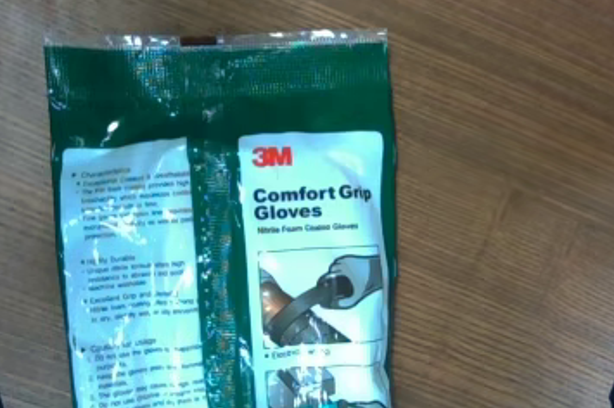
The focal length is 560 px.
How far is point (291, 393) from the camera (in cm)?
22.5
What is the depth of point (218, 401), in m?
0.223
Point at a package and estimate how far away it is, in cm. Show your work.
Pixel: (223, 133)
Opposite edges: (61, 278), (395, 269)
Size in the image = sqrt((395 - 61)**2 + (278 - 269)**2) = 334 px
Physical size ~ 13.5 cm
Depth = focal length * physical size / size in the image = 560 * 13.5 / 334 = 22.6 cm
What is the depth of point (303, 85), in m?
0.238
